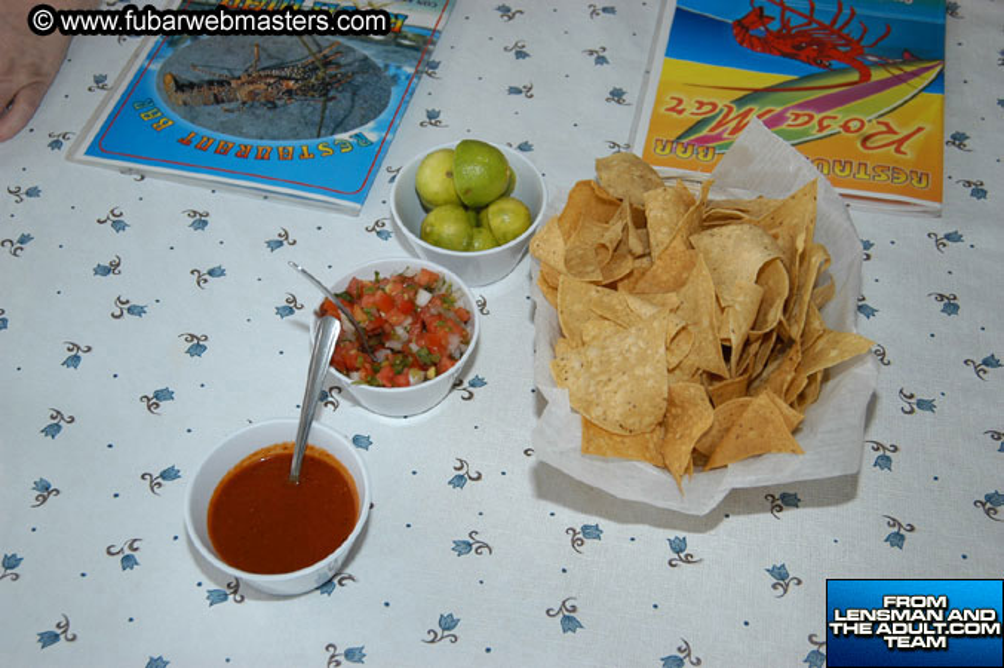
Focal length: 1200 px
Which sits further from the lens, the white bowl of limes at pixel x=469, y=208 or the white bowl of red salsa at pixel x=278, y=508?
The white bowl of limes is further away.
What's the camera's distance to the tortilla chip at pixel x=617, y=374?
I'd estimate 28.3 inches.
What's the distance to the basket of tortilla chips from the camera position?
Roughly 29.3 inches.
Is the white bowl of pico de gallo at pixel x=402, y=334 in excess of 22 inches from the lens?
yes
What's the range from the camera to the spot at pixel x=583, y=0?
Looks like 42.8 inches.
What's the distance from my viewpoint to the spot at pixel x=862, y=370?
Its depth is about 28.6 inches.
Range to the spot at pixel x=849, y=558?
I'd estimate 30.3 inches.
